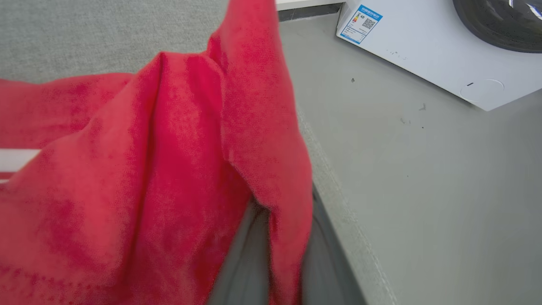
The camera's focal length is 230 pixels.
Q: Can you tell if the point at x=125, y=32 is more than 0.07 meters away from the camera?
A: yep
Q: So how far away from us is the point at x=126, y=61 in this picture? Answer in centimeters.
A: 16.2 centimeters
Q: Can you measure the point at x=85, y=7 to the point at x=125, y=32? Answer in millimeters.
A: 35 millimeters
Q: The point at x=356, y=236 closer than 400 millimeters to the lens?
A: yep
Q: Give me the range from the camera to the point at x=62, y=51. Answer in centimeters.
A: 15.0 centimeters
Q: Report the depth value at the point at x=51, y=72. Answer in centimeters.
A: 14.3 centimeters
